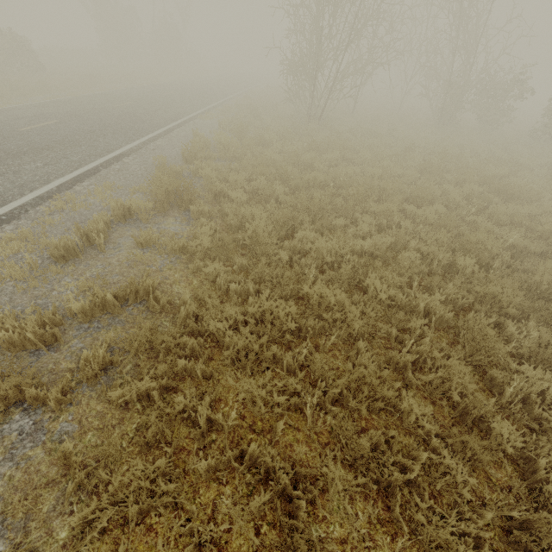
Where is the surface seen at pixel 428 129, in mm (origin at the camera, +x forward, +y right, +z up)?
(17844, 9842, 9452)

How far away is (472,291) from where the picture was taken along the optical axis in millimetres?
4652

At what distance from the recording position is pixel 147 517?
240cm

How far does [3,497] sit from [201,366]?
6.13 ft

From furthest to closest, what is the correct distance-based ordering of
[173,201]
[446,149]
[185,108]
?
[185,108] > [446,149] > [173,201]

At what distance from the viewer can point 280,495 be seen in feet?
8.56

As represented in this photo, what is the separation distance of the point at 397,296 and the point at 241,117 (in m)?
13.4

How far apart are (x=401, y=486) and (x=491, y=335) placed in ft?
7.19

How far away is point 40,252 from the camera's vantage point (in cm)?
471

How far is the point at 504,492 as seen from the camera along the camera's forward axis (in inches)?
110

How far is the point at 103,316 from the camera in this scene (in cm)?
385

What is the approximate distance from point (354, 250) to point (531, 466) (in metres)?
3.91

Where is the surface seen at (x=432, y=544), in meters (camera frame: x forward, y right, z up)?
(2.21, 1.26, -2.16)

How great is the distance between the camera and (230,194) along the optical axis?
6.91 meters

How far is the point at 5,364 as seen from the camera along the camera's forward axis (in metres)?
3.17

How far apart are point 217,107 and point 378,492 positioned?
813 inches

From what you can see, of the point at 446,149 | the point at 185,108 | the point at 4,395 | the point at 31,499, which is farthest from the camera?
the point at 185,108

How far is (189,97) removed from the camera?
18562 mm

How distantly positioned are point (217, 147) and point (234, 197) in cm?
473

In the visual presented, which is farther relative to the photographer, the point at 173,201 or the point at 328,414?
the point at 173,201

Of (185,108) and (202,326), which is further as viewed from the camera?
(185,108)

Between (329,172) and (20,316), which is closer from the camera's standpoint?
(20,316)

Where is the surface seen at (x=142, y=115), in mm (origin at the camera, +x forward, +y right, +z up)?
(13055, -6303, 7608)
